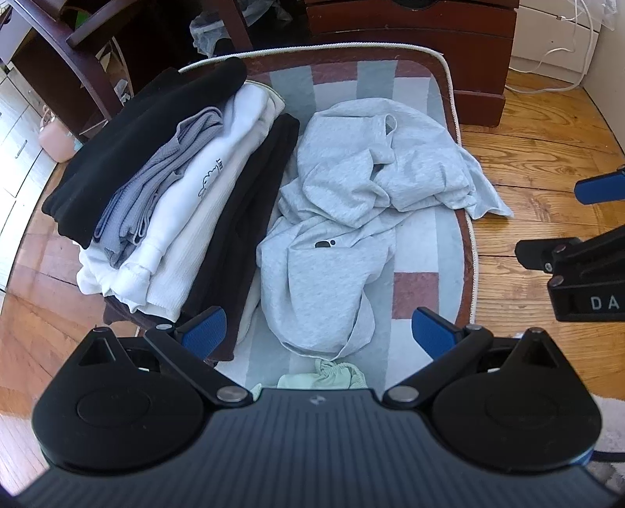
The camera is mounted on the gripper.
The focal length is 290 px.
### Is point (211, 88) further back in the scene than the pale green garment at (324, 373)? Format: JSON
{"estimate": false}

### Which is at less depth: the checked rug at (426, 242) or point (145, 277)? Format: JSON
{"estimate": "point (145, 277)"}

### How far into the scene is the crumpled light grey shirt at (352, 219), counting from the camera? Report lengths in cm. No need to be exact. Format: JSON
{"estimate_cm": 37}

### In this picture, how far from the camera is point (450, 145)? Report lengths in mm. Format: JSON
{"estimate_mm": 392}

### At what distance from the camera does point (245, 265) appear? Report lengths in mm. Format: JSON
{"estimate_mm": 361}

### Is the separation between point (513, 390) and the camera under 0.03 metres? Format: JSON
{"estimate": false}

